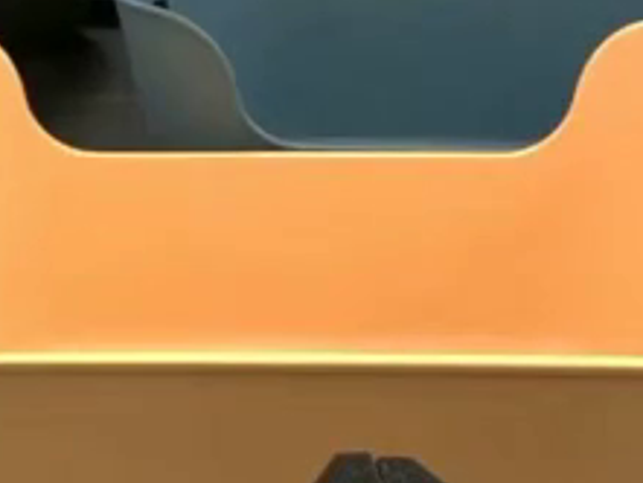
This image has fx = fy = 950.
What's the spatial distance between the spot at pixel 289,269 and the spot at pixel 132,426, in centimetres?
Roughly 18.2 cm.
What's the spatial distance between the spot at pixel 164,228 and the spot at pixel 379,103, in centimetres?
Roughly 19.6 cm.
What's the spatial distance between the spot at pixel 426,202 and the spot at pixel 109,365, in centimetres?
Roughly 19.1 cm.
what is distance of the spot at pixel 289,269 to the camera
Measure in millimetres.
Looks like 333 mm.
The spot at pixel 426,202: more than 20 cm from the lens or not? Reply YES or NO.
YES
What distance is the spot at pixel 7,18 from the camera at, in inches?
Roughly 27.2 in from the viewpoint.
